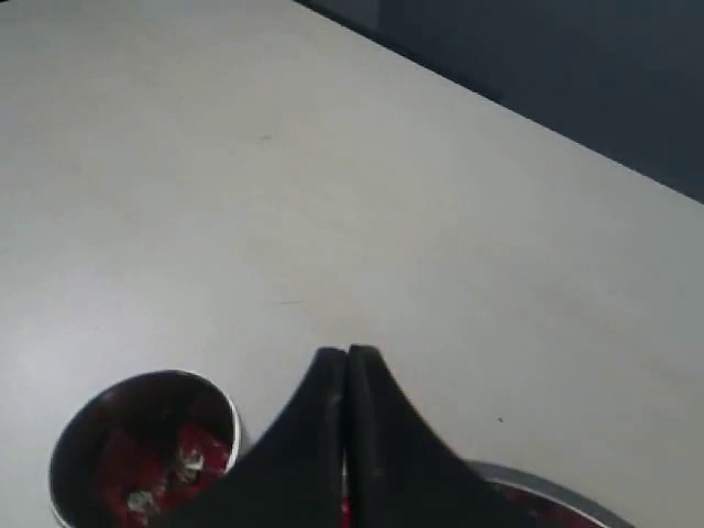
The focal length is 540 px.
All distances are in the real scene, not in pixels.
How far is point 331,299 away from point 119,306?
130mm

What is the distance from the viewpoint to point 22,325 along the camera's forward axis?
323mm

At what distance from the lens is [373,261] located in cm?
36.9

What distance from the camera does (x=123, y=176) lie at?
1.378 feet

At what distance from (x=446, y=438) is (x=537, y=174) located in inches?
9.57

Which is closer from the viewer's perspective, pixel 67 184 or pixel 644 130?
pixel 67 184

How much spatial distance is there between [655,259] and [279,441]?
1.226ft

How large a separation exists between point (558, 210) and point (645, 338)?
0.380ft

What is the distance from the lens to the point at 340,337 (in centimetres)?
32.6

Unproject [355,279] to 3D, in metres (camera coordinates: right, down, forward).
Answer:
(0.004, 0.026, 0.357)

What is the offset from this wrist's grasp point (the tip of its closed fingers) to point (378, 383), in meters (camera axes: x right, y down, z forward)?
(0.006, -0.007, -0.024)

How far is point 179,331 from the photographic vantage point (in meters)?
0.325

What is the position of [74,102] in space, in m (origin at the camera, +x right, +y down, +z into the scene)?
(-0.246, -0.123, 0.488)

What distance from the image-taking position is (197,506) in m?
0.062

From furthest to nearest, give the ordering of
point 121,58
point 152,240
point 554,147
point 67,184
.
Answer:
point 121,58 → point 554,147 → point 67,184 → point 152,240

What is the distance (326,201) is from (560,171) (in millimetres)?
195

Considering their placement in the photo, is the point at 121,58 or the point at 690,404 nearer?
the point at 690,404

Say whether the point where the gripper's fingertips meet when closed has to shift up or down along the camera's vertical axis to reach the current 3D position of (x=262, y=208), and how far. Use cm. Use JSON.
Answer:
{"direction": "up", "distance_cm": 5.6}

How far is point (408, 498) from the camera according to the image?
64 millimetres

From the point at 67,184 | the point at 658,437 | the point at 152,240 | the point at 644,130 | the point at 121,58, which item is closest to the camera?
the point at 658,437

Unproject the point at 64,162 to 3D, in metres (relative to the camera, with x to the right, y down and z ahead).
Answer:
(-0.224, -0.062, 0.428)

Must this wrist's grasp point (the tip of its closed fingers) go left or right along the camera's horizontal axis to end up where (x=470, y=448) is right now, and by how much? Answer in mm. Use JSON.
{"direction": "right", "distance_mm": 63}

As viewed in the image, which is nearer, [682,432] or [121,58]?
[682,432]

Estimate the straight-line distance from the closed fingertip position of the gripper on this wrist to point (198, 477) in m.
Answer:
0.142

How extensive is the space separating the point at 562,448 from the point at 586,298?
10.8cm

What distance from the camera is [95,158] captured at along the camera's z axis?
433 mm

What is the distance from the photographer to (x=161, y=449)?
23.6 centimetres
